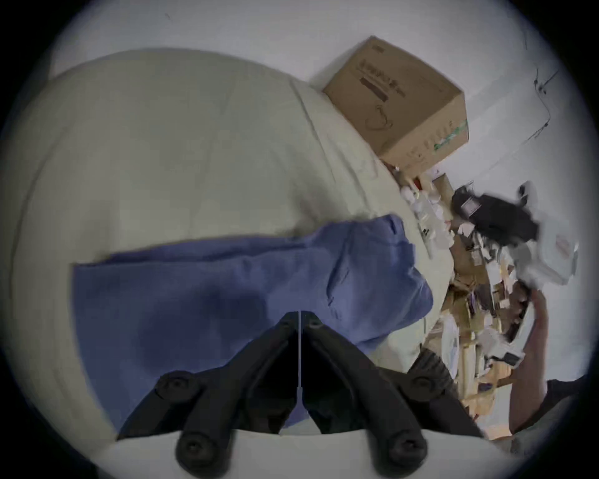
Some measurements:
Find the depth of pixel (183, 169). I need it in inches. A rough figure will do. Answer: Its depth is about 6 inches.
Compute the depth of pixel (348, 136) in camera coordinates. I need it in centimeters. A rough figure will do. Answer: About 52 centimeters from the camera.
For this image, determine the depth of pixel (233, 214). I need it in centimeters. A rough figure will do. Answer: The depth is 17 centimeters.
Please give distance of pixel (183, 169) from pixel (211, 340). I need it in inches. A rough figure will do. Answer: Approximately 7 inches.
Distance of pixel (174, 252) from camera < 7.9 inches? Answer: yep
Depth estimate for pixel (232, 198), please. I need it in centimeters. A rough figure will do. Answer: Depth: 17 centimeters.
